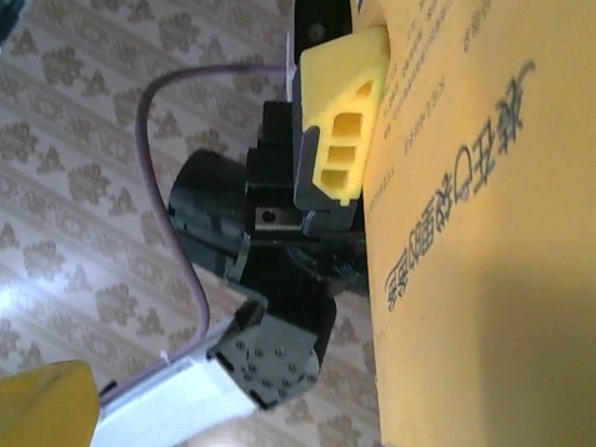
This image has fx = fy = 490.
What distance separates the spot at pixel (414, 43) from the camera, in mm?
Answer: Around 126 mm.
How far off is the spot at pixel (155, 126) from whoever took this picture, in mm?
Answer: Close to 774 mm.
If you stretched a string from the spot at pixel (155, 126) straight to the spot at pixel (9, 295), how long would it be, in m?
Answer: 0.354 m or so.
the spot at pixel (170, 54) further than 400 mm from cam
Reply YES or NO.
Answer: YES
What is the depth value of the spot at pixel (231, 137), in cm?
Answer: 77.3 cm from the camera.
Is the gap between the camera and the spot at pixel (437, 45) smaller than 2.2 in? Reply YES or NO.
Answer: NO
